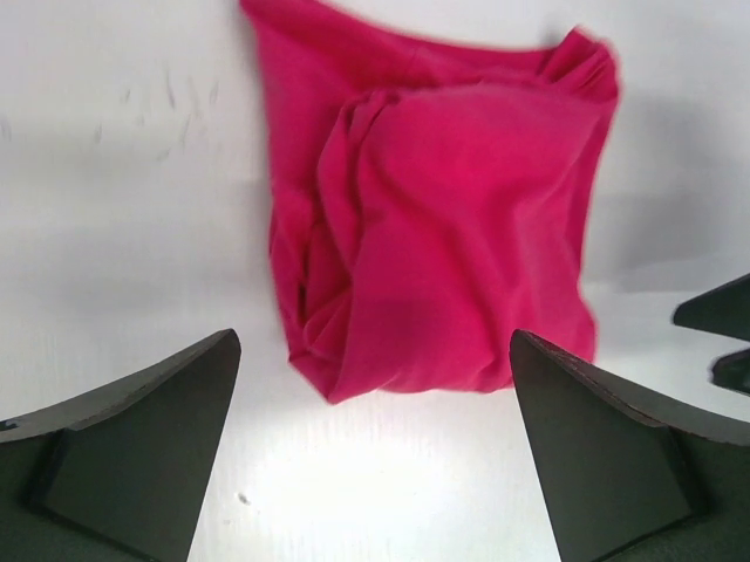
end effector to the pink cloth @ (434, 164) axial (meters)	0.083
the pink cloth side relative to gripper (left/right)	right
